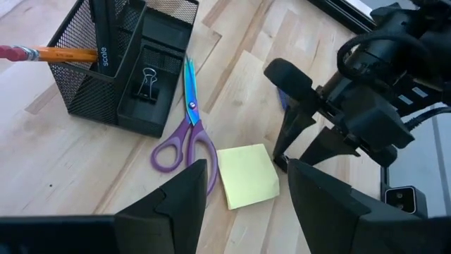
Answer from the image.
If we only count the gripper's forward direction, how far is the pencil located at 48,52 from the fingertips?
=> 8.3 cm
To center the pencil located at 48,52 on the gripper's axis, what sideways and vertical motion is required?
=> 14.5 cm to the left, 5.2 cm up
Should the arm shift up or down, in the image from its camera, to be aimed at the clip located at 146,80?
=> up
left/right distance from the fingertips to the clip located at 146,80
=> 11.7 cm to the left
